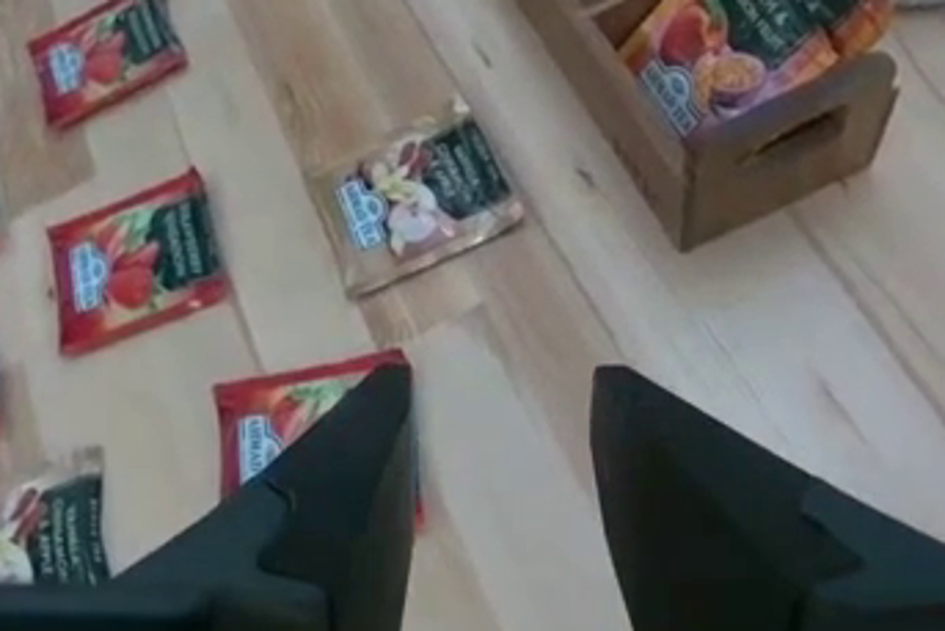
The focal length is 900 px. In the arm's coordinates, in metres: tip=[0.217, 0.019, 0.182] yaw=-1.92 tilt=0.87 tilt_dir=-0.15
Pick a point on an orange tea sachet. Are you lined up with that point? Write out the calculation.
Orange tea sachet: at (731, 45)
Spot straight below the gripper: (597, 595)
Error right in the image: about 0.062 m
Error up in the image: about 0.171 m
Image right, in the arm's axes = (cos(yaw), sin(yaw)) = (cos(-1.92), sin(-1.92)) = (-0.342, -0.940)
Image up, in the arm's axes = (-sin(yaw), cos(yaw)) = (0.940, -0.342)
Move = error right * image right + error up * image up = 0.062 * (-0.342, -0.940) + 0.171 * (0.940, -0.342) = (0.140, -0.117) m
Goal = tip + move = (0.217, 0.019) + (0.140, -0.117) = (0.357, -0.098) m
Distance to move = sqrt(0.140^2 + (-0.117)^2) = 0.182 m
Lined up (within 0.02 m)? 0.182 >= 0.02, so no
